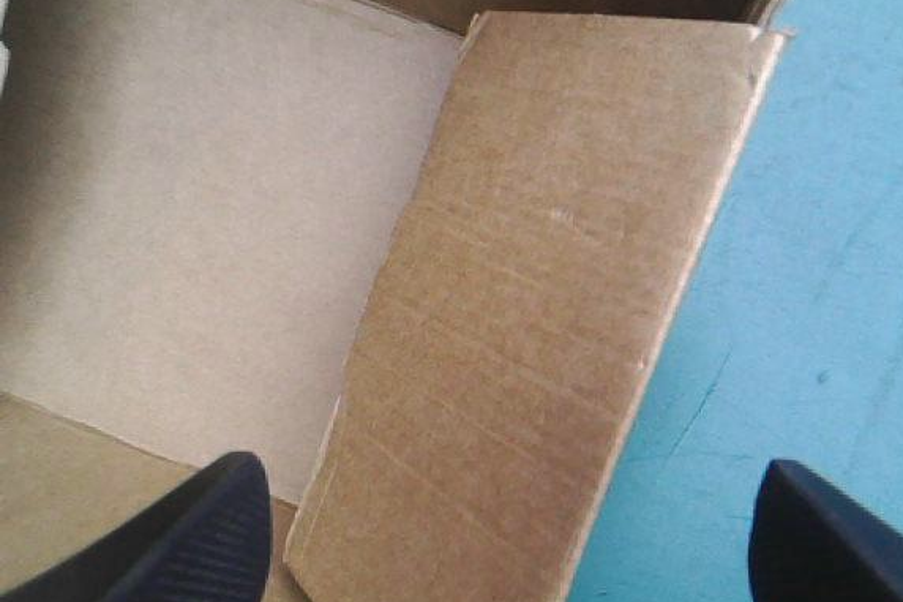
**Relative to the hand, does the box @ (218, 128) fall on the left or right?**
left

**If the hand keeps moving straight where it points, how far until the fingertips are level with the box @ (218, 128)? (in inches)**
7.0

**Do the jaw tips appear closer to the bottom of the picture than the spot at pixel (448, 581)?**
no

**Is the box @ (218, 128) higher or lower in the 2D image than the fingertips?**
higher

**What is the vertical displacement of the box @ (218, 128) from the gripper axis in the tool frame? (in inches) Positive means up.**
1.3

